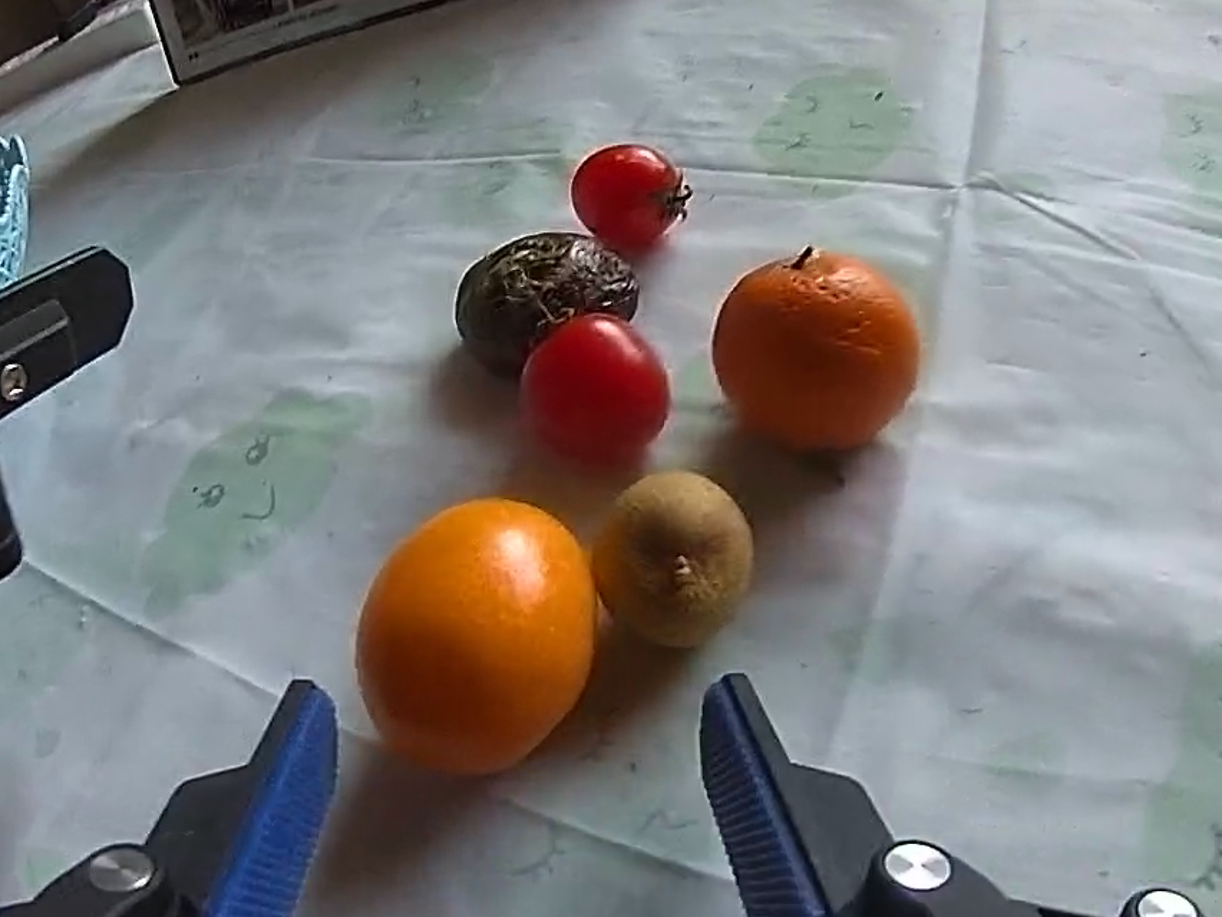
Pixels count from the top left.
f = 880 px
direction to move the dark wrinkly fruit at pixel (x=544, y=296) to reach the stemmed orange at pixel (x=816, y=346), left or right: right
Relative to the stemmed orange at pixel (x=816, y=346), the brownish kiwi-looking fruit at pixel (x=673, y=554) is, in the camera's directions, 2.7 centimetres to the left, 3.4 centimetres down and 0.9 centimetres back.
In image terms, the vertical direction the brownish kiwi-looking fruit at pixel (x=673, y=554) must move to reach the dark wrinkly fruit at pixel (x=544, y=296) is up.
